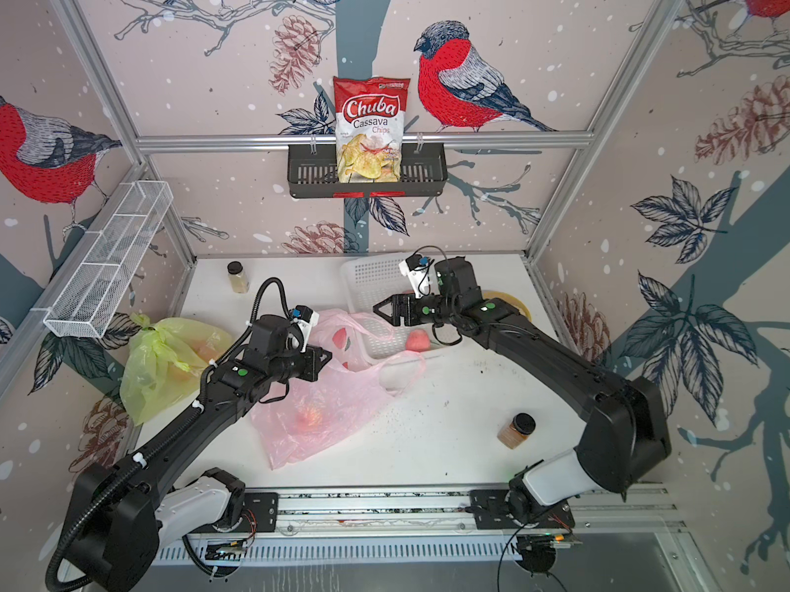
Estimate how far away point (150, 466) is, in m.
0.434
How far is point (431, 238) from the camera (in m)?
1.246
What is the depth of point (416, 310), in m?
0.729
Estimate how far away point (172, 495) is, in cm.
54.5
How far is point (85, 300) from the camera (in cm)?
72.1
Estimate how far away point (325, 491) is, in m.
0.778
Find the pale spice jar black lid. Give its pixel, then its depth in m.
(235, 268), 1.068 m
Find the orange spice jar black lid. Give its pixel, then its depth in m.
(524, 424), 0.757 m
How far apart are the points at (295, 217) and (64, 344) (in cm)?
70.0
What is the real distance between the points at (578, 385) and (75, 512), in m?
0.627
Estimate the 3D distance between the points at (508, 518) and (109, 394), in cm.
92.9
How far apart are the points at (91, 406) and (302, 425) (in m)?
0.478
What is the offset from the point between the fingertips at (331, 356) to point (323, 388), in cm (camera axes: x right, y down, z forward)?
-1.9, 7.6, 2.0
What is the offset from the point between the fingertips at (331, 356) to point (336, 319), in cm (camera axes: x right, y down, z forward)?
1.1, -7.8, 6.5
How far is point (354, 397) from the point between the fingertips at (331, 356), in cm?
11.2
